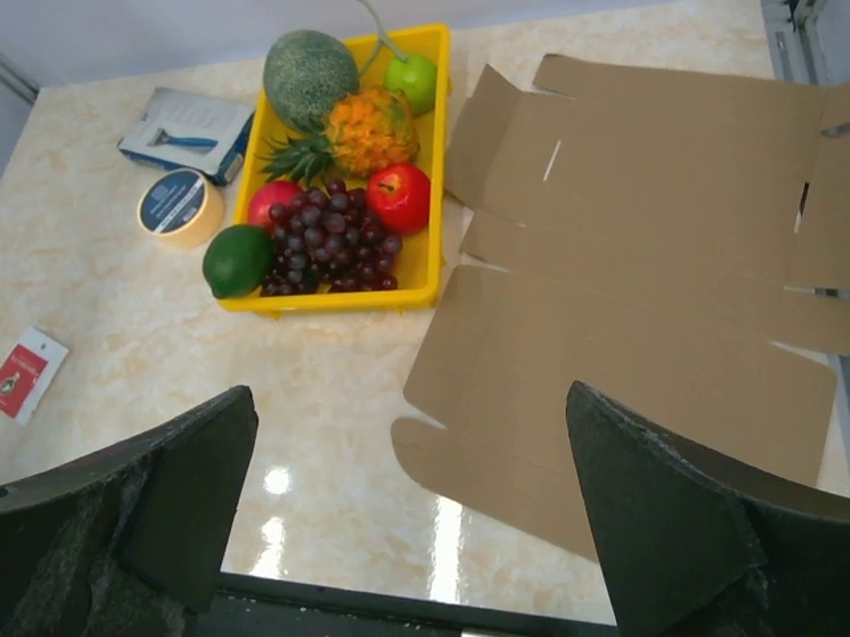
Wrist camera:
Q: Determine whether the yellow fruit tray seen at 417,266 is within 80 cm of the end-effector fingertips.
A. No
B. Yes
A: B
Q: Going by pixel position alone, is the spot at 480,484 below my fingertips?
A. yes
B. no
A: A
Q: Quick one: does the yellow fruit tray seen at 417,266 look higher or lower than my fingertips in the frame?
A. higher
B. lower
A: A
